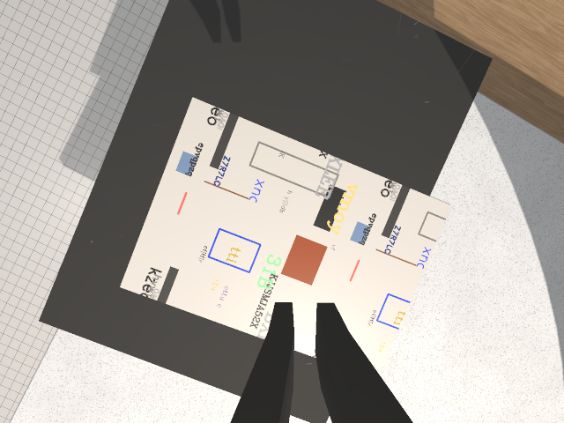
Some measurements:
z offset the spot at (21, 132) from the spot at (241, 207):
0.574 m.
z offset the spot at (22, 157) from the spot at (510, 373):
0.542 m.
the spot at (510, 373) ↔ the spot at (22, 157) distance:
1.146 m.
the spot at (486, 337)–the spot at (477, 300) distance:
0.045 m.
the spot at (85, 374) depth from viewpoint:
0.380 m.
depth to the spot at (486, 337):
0.406 m.
